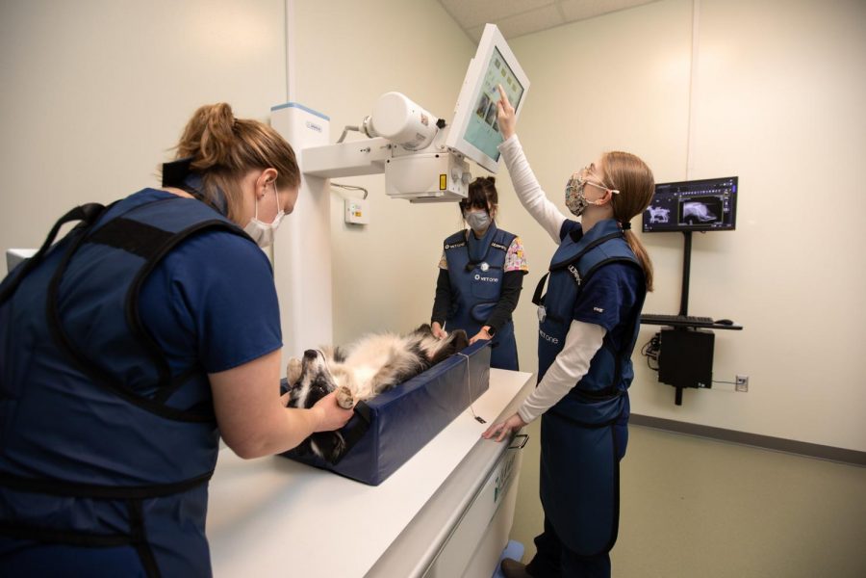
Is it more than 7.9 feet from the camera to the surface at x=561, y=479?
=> no
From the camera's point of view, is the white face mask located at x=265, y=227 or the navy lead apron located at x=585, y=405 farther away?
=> the navy lead apron
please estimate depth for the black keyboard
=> roughly 8.7 feet
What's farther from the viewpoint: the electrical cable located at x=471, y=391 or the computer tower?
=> the computer tower
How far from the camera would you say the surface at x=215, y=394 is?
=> roughly 2.4 feet
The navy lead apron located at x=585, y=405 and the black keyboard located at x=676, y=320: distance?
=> roughly 5.5 feet
